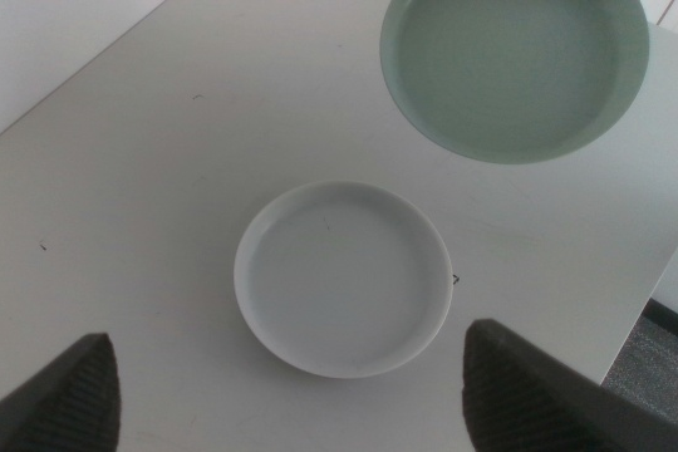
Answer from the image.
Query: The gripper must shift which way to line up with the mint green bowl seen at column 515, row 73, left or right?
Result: right
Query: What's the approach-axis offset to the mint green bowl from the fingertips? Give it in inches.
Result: 13.5 inches
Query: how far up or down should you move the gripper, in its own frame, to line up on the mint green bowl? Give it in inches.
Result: up by 1.0 inches
